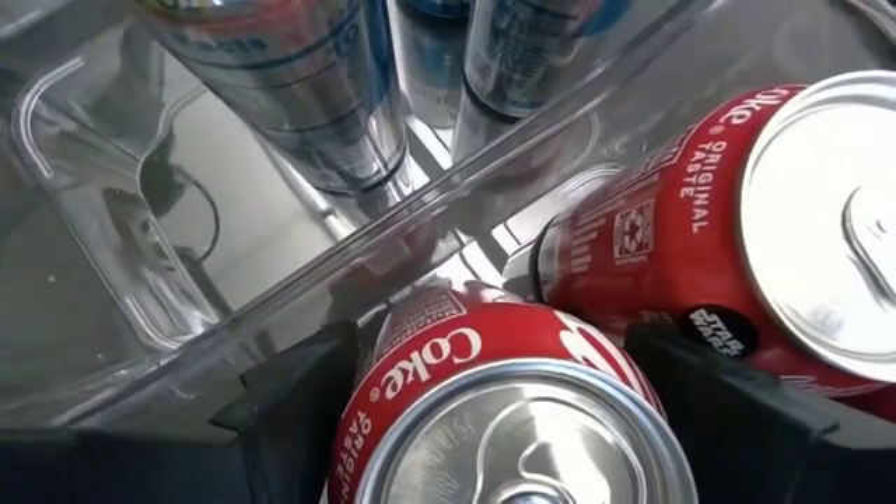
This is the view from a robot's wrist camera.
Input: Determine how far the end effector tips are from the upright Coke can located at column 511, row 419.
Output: 1.7 inches
